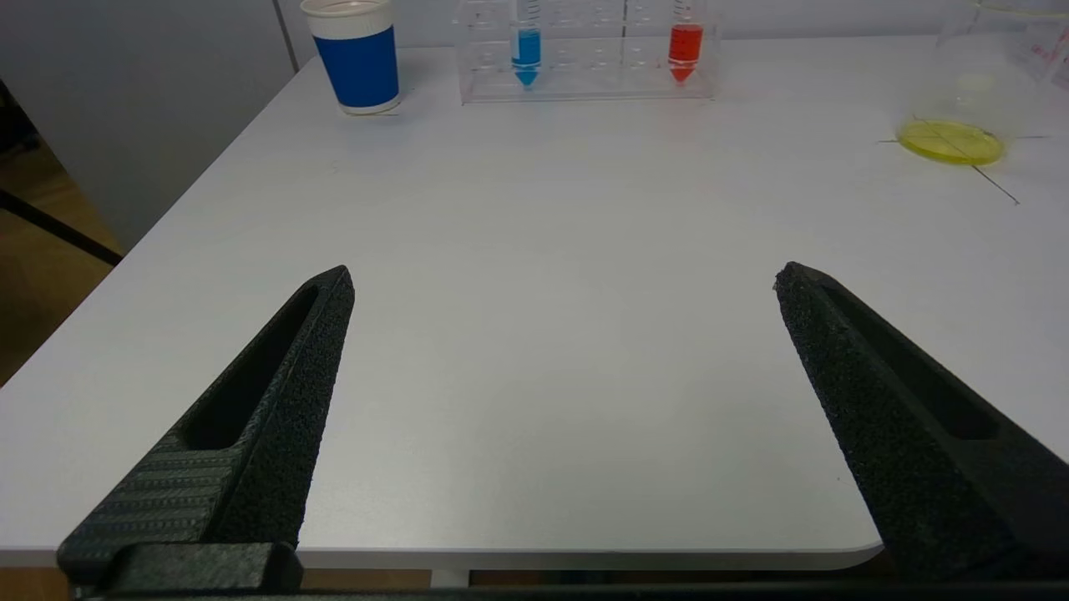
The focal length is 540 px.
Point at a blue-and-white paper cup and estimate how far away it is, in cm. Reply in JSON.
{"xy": [362, 69], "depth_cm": 47.2}
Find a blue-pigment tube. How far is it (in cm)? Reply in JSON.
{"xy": [521, 51], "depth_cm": 48.6}
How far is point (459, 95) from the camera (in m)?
0.53
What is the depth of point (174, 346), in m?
0.29
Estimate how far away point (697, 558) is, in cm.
20.4
